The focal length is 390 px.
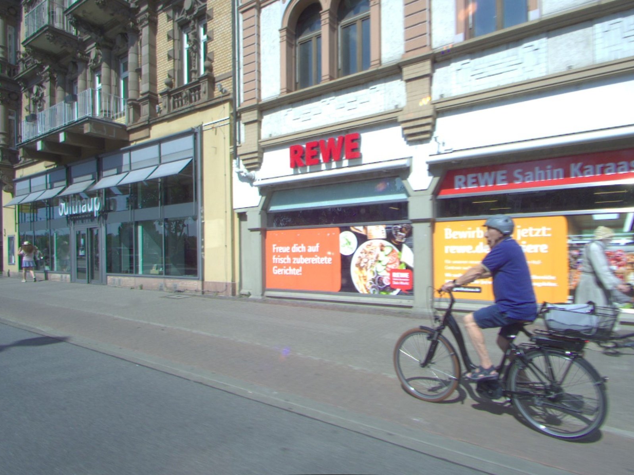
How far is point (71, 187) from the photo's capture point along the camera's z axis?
16070mm

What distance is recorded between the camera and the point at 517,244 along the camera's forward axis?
3.13 m

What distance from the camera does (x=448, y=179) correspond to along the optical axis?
7.86 metres

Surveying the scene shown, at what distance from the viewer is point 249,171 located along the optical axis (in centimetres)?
1060

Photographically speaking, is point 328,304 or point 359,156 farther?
point 328,304

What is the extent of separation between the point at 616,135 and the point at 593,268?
224 cm

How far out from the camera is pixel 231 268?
11185 mm

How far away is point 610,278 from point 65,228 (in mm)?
20014

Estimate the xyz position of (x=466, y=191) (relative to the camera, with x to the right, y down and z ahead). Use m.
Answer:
(2.98, -0.87, 7.64)

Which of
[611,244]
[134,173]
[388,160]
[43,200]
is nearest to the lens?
[611,244]

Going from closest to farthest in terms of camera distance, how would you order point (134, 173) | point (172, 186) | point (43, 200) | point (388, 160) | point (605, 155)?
point (605, 155) < point (388, 160) < point (134, 173) < point (172, 186) < point (43, 200)

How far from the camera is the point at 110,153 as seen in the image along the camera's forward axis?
14424 mm

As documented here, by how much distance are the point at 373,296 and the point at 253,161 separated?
4.74 metres

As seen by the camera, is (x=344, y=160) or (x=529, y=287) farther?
(x=344, y=160)

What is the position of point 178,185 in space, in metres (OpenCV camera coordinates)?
(-5.31, -1.89, 15.13)

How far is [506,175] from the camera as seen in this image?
7.23 metres

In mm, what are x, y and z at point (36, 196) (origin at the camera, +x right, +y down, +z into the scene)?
(-12375, -1727, 17647)

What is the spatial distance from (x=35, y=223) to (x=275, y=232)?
14.6 m

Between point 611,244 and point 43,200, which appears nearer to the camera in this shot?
point 611,244

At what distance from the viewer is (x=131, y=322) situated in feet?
26.3

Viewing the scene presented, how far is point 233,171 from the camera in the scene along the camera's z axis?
1112 cm

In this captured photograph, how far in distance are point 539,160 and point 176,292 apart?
10332 mm

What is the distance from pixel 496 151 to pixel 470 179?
835 millimetres
